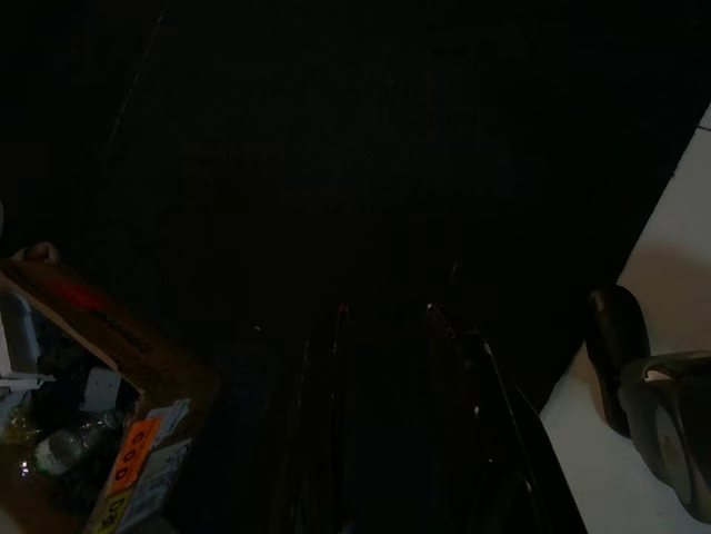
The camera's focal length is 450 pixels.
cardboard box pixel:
(107, 441)
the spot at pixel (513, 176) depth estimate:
23.7in
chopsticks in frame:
No
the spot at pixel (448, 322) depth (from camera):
3.7in
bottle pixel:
(53, 452)
